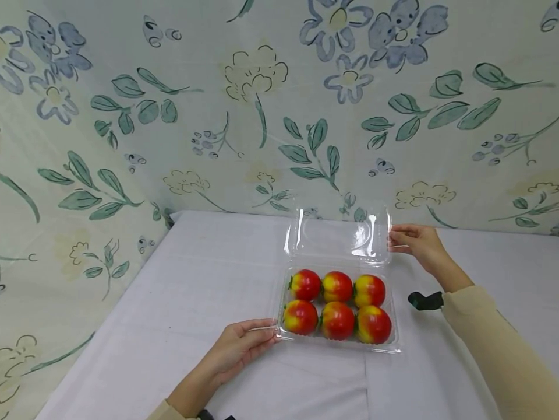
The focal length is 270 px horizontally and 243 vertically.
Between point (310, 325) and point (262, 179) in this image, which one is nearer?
point (310, 325)

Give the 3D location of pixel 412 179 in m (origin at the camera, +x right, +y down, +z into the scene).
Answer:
(0.296, -0.075, 0.612)

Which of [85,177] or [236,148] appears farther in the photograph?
[236,148]

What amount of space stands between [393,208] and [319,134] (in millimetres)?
285

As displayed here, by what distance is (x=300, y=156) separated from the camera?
601 millimetres

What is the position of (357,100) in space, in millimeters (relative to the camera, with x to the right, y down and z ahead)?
(139, -216, 488)

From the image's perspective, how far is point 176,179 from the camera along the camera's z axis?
724mm

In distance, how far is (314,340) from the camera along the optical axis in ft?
1.659

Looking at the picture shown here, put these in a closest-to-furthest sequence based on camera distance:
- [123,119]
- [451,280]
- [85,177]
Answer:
[451,280] → [85,177] → [123,119]

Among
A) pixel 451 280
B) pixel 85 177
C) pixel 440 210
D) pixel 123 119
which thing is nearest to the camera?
pixel 451 280

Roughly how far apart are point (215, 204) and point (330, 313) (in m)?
0.455

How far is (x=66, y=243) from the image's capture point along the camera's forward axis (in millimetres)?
483

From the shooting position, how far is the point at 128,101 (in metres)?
0.562

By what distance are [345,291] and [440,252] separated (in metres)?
0.187

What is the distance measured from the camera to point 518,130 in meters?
0.504

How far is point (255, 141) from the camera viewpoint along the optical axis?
1.938 ft

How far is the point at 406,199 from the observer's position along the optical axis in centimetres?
65.5

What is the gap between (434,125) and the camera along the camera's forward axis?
516 millimetres

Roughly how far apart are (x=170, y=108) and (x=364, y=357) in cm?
64.9

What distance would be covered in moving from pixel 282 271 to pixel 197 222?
0.952ft

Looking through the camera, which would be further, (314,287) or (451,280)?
(314,287)

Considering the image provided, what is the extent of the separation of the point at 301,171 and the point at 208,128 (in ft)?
0.754

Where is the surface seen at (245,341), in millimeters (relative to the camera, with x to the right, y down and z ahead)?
(-55, 236, 444)
